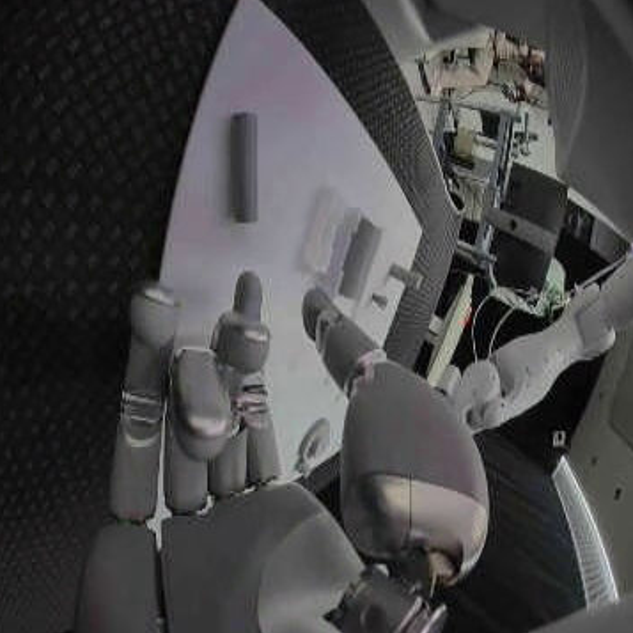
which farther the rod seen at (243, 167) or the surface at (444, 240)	The surface at (444, 240)
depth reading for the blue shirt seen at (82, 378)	Blue shirt not visible
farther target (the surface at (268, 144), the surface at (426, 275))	The surface at (426, 275)
